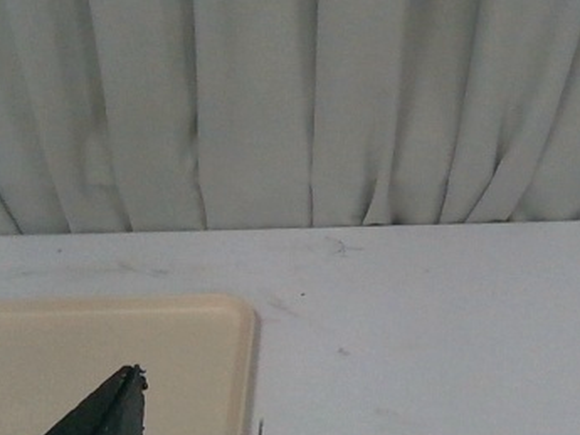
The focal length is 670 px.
Of the spot at (436, 241) and the spot at (348, 353), the one with the larger depth is the spot at (436, 241).
Measured point to point, the spot at (537, 408) and the spot at (256, 29) are 34.5cm apart.
Measured from the camera, the spot at (256, 29) is 52.0cm away.
In the comparison between the spot at (479, 143) and the spot at (537, 408), the closer to the camera is the spot at (537, 408).
The estimated depth of the spot at (266, 328) from the camera is 52.5cm.
